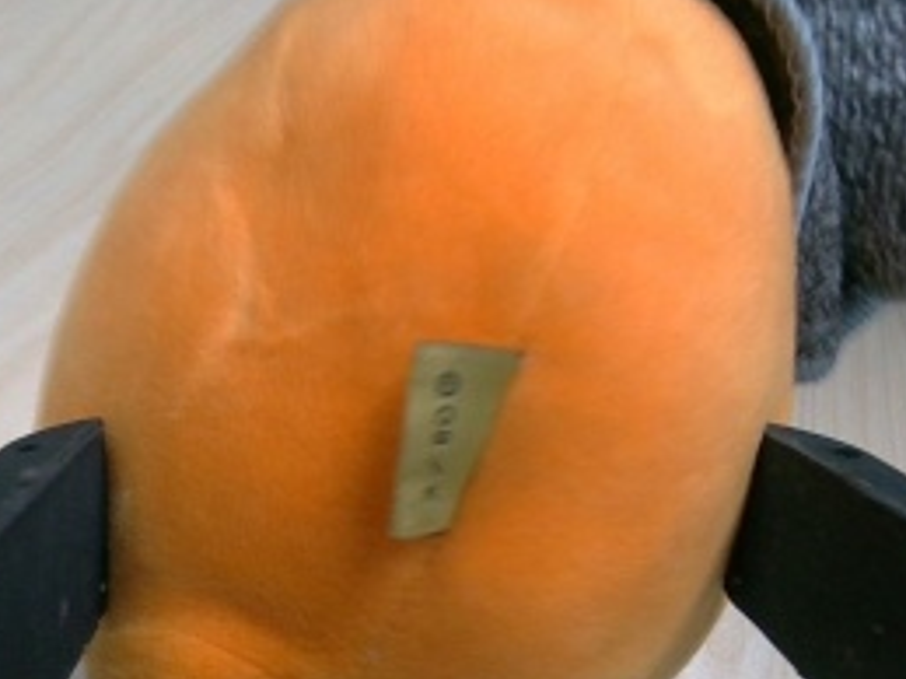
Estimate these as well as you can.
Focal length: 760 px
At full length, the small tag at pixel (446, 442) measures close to 20 millimetres.
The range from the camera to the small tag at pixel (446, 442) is 75 millimetres.
